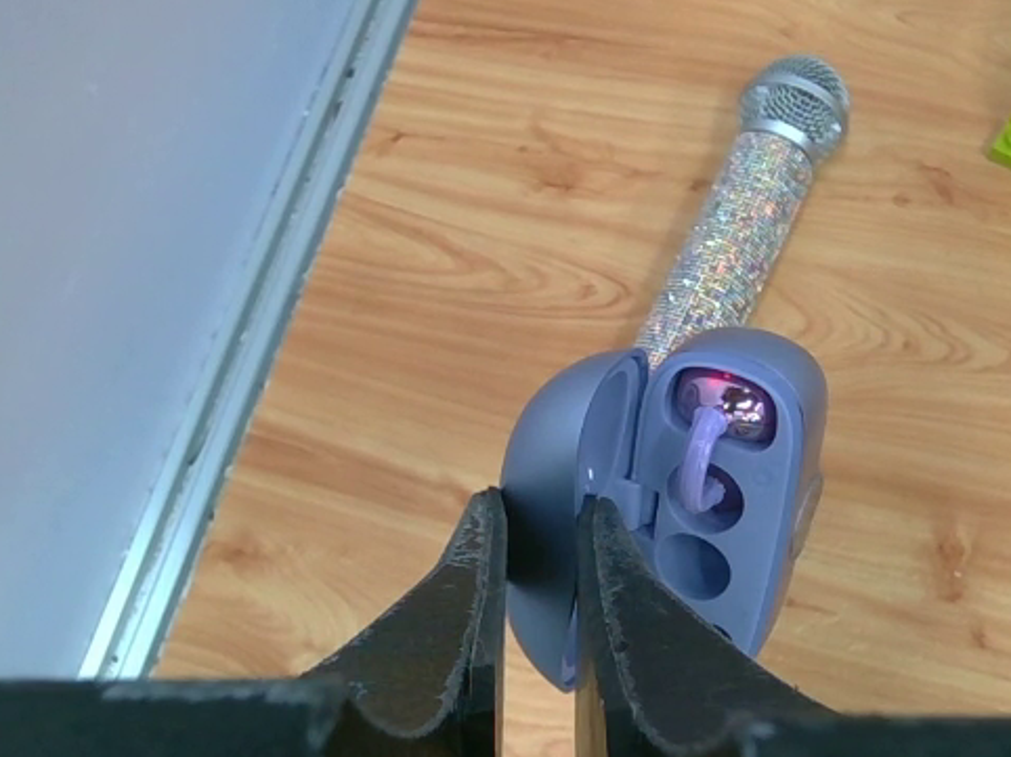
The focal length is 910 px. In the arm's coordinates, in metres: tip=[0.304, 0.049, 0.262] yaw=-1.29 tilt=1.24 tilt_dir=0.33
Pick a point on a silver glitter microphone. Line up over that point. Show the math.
Silver glitter microphone: pixel (796, 99)
Spot straight below the gripper: (625, 654)
Gap right in the image ≈ 0.083 m
Gap up in the image ≈ 0.234 m
Image right, in the arm's axes = (cos(yaw), sin(yaw)) = (cos(-1.29), sin(-1.29)) = (0.277, -0.961)
Image up, in the arm's axes = (-sin(yaw), cos(yaw)) = (0.961, 0.277)
Move = gap right * image right + gap up * image up = 0.083 * (0.277, -0.961) + 0.234 * (0.961, 0.277) = (0.248, -0.015) m
New position = tip + move = (0.304, 0.049) + (0.248, -0.015) = (0.552, 0.034) m
Length of the move = sqrt(0.248^2 + (-0.015)^2) = 0.248 m
Lined up before moving (within 0.02 m)? 0.248 >= 0.02, so no
